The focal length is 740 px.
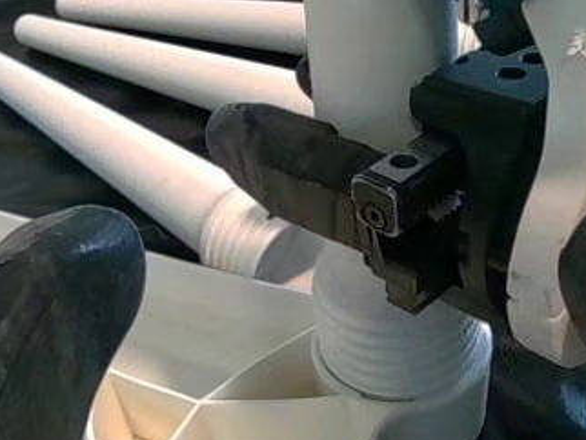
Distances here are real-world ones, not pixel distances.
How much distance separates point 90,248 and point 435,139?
10.1cm

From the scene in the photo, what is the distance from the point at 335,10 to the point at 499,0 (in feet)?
0.127

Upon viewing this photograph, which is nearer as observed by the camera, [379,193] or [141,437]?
[379,193]

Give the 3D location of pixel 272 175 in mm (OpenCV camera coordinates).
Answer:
(-5, -12, 190)

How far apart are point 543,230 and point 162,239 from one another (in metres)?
0.219

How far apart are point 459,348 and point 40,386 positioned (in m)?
0.162

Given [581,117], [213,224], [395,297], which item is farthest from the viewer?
[213,224]

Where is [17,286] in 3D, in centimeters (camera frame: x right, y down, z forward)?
(-2.7, 0.7, 7.3)

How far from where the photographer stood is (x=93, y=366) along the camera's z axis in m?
0.086

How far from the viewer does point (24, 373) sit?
0.069 m

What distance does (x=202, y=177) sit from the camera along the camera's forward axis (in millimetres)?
324

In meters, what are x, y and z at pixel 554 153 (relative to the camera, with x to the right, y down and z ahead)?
(0.051, -0.013, 0.142)

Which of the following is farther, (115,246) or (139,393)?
(139,393)

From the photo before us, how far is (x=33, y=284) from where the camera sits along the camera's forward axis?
2.95 inches

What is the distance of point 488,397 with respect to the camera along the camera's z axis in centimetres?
24.6

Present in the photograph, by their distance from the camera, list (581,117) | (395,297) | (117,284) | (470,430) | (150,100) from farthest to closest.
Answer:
(150,100) → (470,430) → (395,297) → (581,117) → (117,284)

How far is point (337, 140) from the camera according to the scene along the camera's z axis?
7.20 inches

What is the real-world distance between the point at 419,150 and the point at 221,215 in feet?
0.467

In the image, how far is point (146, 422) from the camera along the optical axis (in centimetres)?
24.5

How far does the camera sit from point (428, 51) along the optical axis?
16.9 cm

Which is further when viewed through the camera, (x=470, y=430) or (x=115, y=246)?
(x=470, y=430)

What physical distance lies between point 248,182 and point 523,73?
0.079m

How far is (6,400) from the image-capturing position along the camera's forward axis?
66mm
